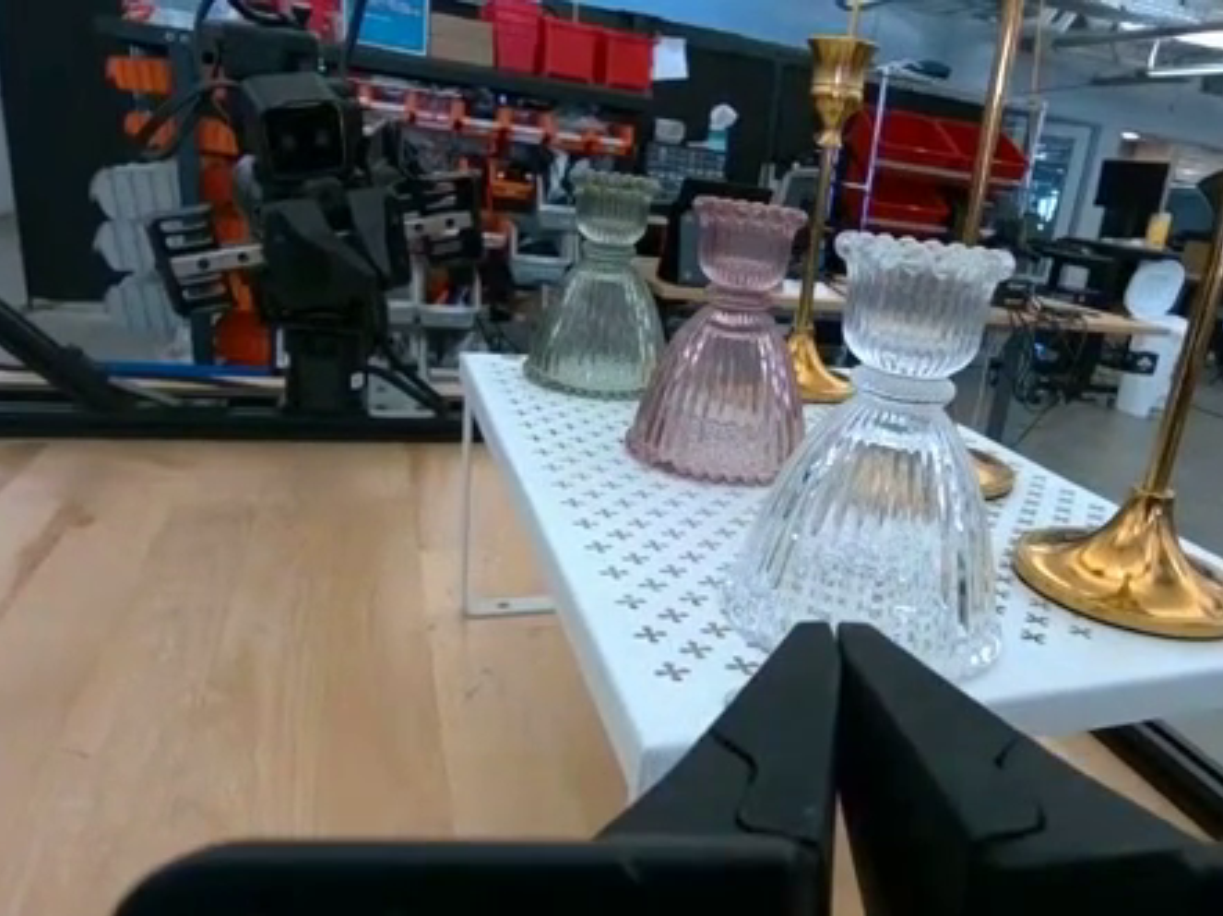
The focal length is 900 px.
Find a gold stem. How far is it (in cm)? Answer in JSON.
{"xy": [1213, 291], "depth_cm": 23.5}
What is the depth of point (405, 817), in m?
0.335
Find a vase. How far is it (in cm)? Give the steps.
Pixel: (720, 410)
Opposite edges: (702, 477), (779, 209)
Size in the image = sqrt((779 - 702)^2 + (477 - 209)^2) = 279 px
True size: about 9.6 cm
Distance = focal length * true size / size in the image = 900 * 9.6 / 279 = 31.0 cm
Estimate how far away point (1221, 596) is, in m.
0.253
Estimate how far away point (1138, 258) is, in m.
4.873
